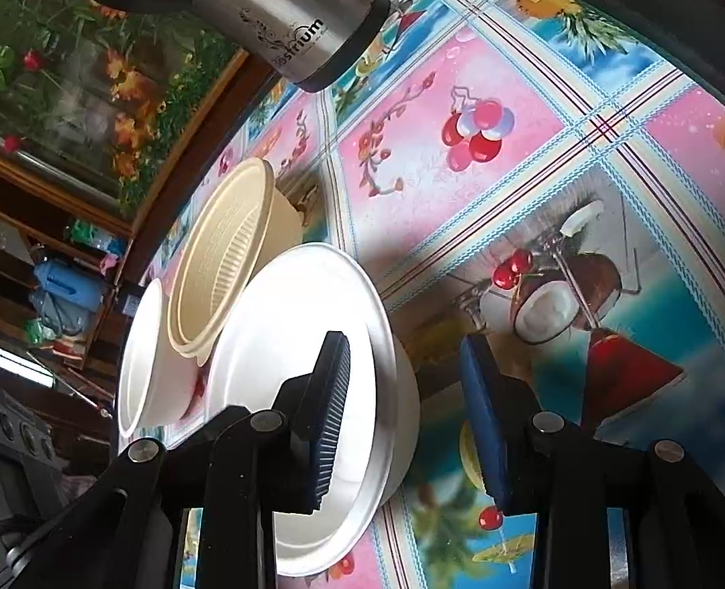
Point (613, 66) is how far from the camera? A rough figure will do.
13cm
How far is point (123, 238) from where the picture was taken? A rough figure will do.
143cm
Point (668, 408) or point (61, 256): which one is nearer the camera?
Point (668, 408)
